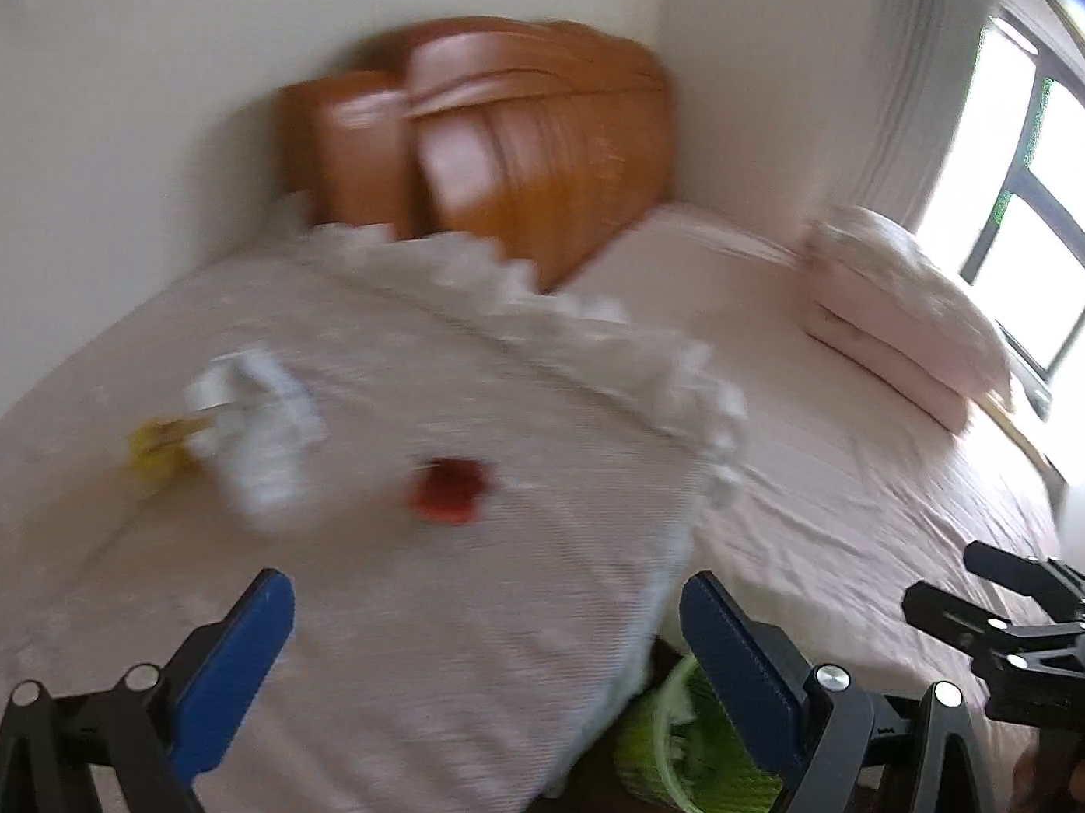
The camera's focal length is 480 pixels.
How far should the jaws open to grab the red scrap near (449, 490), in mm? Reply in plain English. The width across the red scrap near (449, 490) works out to 41 mm.
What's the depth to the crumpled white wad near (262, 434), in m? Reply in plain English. From the viewpoint of this photo, the crumpled white wad near (262, 434) is 0.254 m away.
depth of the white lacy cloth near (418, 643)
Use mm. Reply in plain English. In this image, the depth of the white lacy cloth near (418, 643) is roughly 234 mm.
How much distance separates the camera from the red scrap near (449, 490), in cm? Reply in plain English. From the lens, the red scrap near (449, 490) is about 26.4 cm away.
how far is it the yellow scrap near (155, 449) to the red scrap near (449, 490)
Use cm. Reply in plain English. Measured point to point, the yellow scrap near (155, 449) and the red scrap near (449, 490) are 19.8 cm apart.
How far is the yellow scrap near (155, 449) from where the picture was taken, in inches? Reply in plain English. The distance from the camera to the yellow scrap near (155, 449) is 10.3 in.
